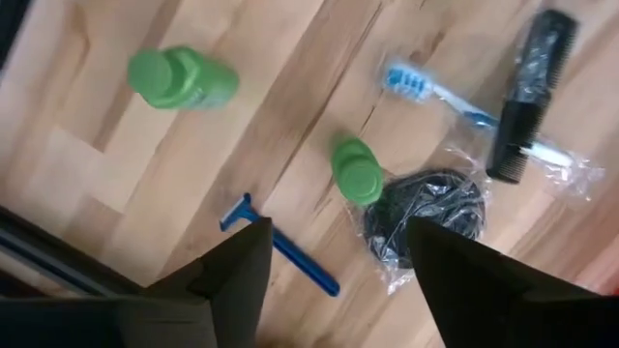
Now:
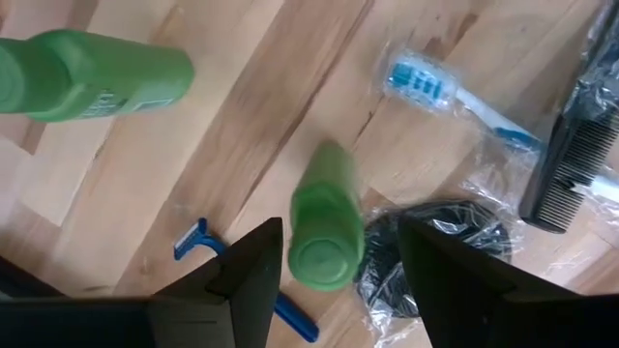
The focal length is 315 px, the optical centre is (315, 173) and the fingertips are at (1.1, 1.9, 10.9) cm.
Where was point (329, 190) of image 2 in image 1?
[359, 146]
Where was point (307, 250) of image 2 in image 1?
[351, 174]
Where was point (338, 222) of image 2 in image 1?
[371, 159]
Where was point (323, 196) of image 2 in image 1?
[355, 152]
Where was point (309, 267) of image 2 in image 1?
[354, 186]
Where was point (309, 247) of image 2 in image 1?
[352, 172]
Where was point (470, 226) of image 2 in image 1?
[452, 187]
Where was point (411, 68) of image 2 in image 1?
[401, 70]
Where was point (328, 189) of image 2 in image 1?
[358, 146]
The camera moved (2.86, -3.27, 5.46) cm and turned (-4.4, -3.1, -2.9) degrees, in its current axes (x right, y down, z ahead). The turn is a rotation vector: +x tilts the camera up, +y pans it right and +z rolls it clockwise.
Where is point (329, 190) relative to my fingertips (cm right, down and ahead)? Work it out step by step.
Match in image 1: (359, 146)
Lens distortion: small
Corrected for the turn = (359, 146) rotated by (4.4, 3.1, 2.9) degrees = (379, 124)
Disparity in y = 124 − 190 = -66 px
Pixels from centre = 124 − 173 = -49 px
Depth = (focal length × move down − pixels from centre × move ahead) / disparity = (315 × (-3.27) − (-49) × 5.46) / (-66) = (-1030.05 − (-267.54)) / (-66) = -762.51 / (-66) = 11.6 cm
Right of the camera = (x − centre x) × depth / focal length = (329 − 315) × 11.6 / 315 = 0.5 cm
Down from the camera = (y − centre y) × depth / focal length = (190 − 173) × 11.6 / 315 = 0.6 cm
Offset = (right, down, depth) − fingertips = (0.5, 0.6, 11.6) − (1.1, 1.9, 10.9) = (-0.6, -1.3, 0.7) cm
Between the fingers? maybe
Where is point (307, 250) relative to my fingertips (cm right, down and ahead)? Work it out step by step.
Match in image 1: (351, 174)
Lens distortion: small
Corrected for the turn = (351, 174) rotated by (4.4, 3.1, 2.9) degrees = (369, 152)
Disparity in y = 152 − 250 = -98 px
Pixels from centre = 152 − 173 = -21 px
Depth = (focal length × move down − pixels from centre × move ahead) / disparity = (315 × (-3.27) − (-21) × 5.46) / (-98) = (-1030.05 − (-114.66)) / (-98) = -915.39 / (-98) = 9.3 cm
Right of the camera = (x − centre x) × depth / focal length = (307 − 315) × 9.3 / 315 = -0.2 cm
Down from the camera = (y − centre y) × depth / focal length = (250 − 173) × 9.3 / 315 = 2.3 cm
Offset = (right, down, depth) − fingertips = (-0.2, 2.3, 9.3) − (1.1, 1.9, 10.9) = (-1.3, 0.4, -1.6) cm
Between the fingers? yes
